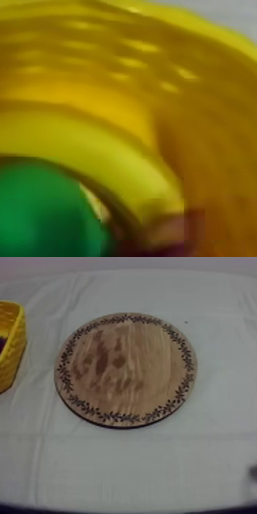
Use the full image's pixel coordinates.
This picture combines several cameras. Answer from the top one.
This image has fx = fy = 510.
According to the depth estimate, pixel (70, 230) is 250 mm from the camera.
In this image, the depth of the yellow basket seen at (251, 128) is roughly 221 mm.
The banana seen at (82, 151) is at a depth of 261 mm.
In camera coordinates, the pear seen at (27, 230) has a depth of 243 mm.
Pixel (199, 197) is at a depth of 262 mm.
